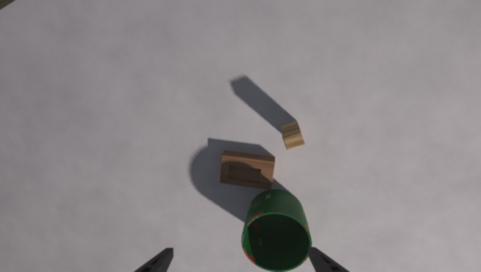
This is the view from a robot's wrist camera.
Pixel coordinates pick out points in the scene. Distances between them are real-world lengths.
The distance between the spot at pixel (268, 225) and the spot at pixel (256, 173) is 7.9 centimetres.
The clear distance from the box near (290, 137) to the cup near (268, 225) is 6.9 centimetres.
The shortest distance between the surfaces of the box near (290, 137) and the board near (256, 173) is 2.9 centimetres.
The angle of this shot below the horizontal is 73 degrees.
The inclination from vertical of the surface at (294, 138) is 90 degrees.
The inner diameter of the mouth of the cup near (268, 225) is 7.5 centimetres.
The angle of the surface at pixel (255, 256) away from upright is 1 degree.
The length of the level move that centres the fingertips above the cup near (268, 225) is 9.3 centimetres.
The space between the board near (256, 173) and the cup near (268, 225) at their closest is 0.6 centimetres.
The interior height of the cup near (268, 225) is 5.4 centimetres.
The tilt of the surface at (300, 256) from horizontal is 89 degrees.
